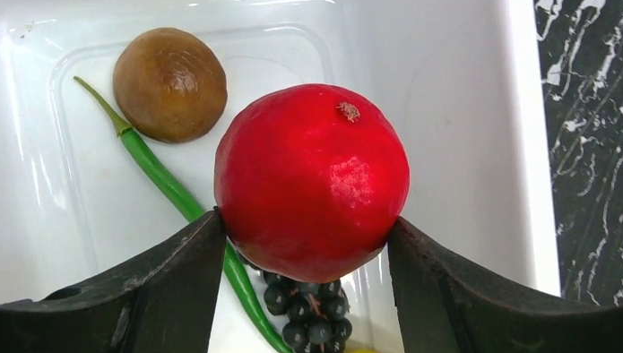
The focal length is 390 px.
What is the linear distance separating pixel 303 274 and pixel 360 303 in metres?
0.203

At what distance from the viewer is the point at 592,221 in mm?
353

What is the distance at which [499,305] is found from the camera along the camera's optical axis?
0.061 m

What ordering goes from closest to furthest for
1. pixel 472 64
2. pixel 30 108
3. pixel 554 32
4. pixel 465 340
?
1. pixel 465 340
2. pixel 472 64
3. pixel 30 108
4. pixel 554 32

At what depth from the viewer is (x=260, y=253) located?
12.9 cm

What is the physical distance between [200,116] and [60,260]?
143mm

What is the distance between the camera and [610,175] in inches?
13.87

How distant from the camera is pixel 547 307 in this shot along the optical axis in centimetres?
6.0

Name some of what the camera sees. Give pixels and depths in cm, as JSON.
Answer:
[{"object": "green chili", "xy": [163, 177], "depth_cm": 27.2}, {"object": "black grapes", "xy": [306, 312], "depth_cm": 27.6}, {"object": "brown round fruit", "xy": [169, 83], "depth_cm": 24.6}, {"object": "red apple", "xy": [310, 182], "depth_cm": 11.5}]

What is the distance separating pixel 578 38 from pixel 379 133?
1.032 feet

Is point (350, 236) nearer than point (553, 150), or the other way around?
point (350, 236)

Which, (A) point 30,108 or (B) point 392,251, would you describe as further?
(A) point 30,108

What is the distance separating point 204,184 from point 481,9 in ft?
0.686

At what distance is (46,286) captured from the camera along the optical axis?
26.7 cm

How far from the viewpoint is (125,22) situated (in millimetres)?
266

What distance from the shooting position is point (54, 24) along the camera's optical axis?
25.8 cm

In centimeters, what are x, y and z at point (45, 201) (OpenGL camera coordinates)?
(-18.5, -1.7, -26.6)

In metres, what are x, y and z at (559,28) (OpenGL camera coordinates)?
(0.214, 0.128, -0.329)
